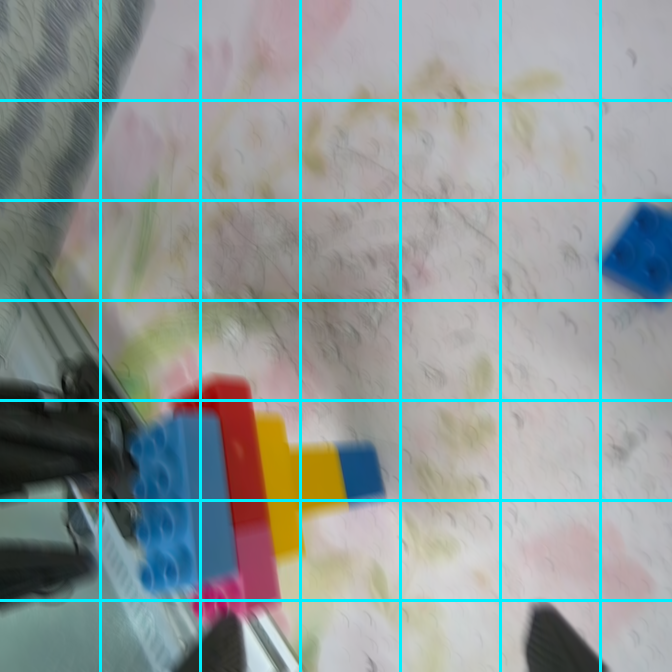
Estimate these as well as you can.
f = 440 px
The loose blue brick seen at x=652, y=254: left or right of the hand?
right

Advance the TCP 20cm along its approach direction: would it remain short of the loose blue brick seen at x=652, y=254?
no

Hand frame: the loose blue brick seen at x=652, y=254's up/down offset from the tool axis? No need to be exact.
5cm up

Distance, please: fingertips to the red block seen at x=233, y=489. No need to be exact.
10cm

